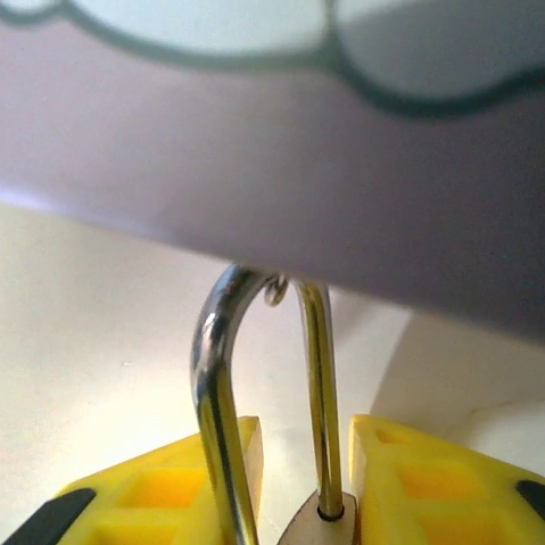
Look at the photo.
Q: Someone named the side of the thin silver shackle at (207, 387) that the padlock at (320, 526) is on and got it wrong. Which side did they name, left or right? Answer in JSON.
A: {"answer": "left"}
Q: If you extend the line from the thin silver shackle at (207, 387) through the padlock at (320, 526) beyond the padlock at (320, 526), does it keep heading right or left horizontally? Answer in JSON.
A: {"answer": "right"}
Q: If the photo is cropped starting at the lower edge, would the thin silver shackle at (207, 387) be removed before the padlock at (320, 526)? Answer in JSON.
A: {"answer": "no"}
